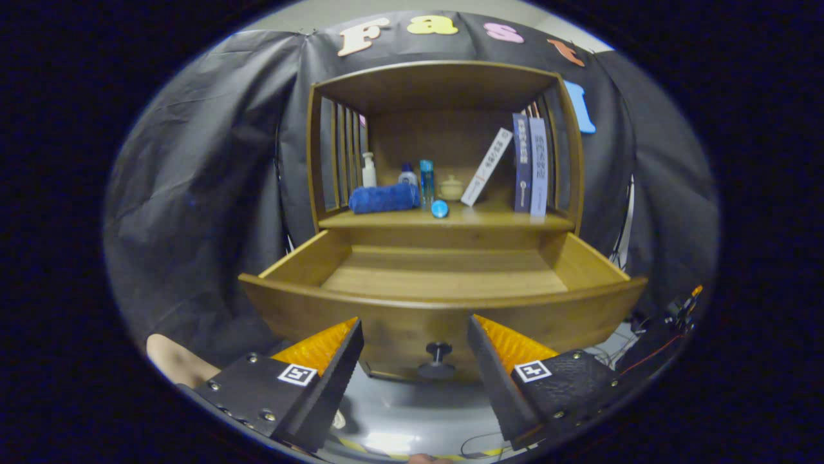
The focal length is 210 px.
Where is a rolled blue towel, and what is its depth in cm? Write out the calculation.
Position in the image: (382, 198)
Edge pixels: (348, 202), (420, 194)
Span in the image = √((420 - 348)² + (202 - 194)²) = 72 px
True span ≈ 17.1 cm
Distance = focal length · true span / span in the image = 210 · 17.1 / 72 = 49.9 cm
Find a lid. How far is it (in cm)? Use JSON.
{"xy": [451, 187], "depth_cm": 57.2}
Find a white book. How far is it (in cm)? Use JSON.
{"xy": [487, 167], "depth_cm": 47.4}
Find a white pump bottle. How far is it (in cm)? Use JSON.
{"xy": [369, 171], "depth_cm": 60.7}
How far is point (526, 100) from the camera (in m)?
0.42
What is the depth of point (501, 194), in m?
0.65
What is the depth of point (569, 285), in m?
0.33
